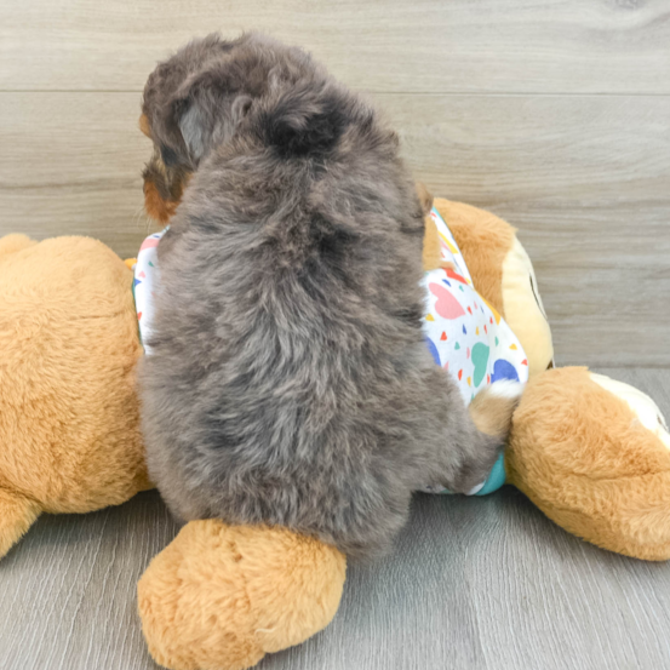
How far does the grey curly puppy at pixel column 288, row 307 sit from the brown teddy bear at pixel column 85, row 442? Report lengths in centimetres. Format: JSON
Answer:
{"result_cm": 15.2}
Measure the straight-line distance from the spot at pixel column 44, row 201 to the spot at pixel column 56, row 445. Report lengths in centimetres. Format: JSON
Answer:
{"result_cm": 21.4}
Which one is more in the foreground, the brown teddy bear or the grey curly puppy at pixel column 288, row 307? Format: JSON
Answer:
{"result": "grey curly puppy"}
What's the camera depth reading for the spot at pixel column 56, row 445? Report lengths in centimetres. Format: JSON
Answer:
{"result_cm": 55.7}
